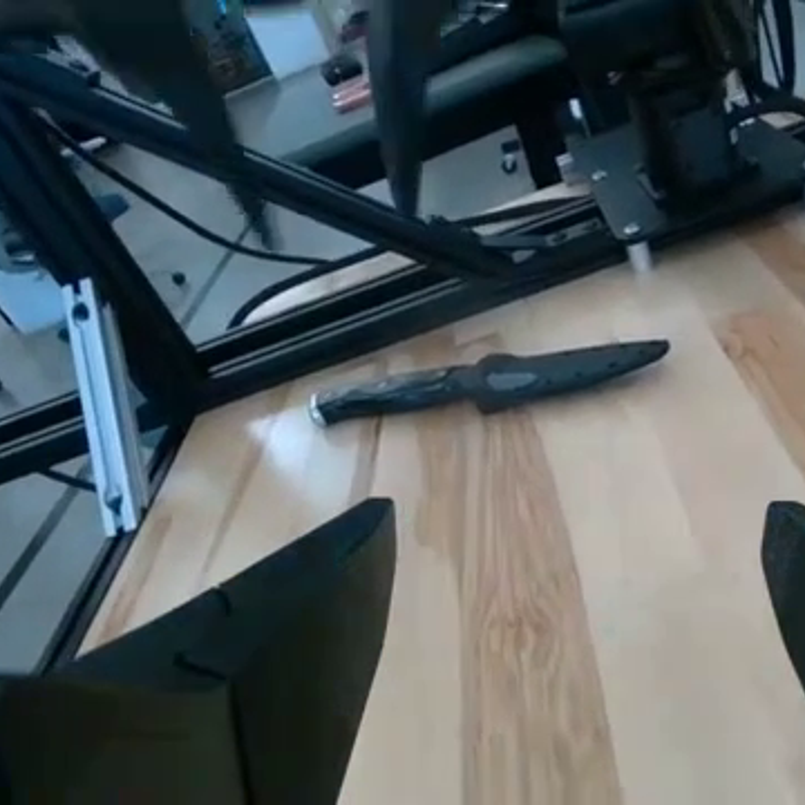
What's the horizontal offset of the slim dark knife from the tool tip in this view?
0.6 inches left
